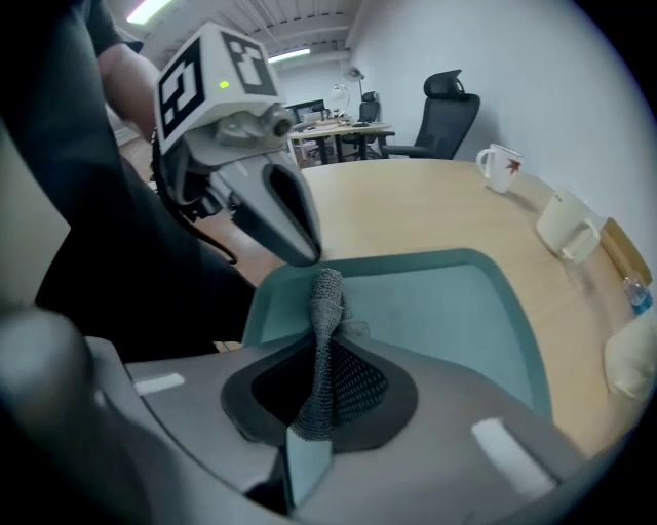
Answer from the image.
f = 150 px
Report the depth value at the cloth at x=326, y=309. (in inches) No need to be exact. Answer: Roughly 4 in.
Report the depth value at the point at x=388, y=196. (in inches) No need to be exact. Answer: Roughly 9 in.
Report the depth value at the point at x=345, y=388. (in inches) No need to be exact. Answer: Roughly 3 in.
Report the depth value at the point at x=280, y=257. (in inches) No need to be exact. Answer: Roughly 5 in.
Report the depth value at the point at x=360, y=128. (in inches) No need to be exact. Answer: Roughly 38 in.
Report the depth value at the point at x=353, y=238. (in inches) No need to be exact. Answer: Roughly 7 in.
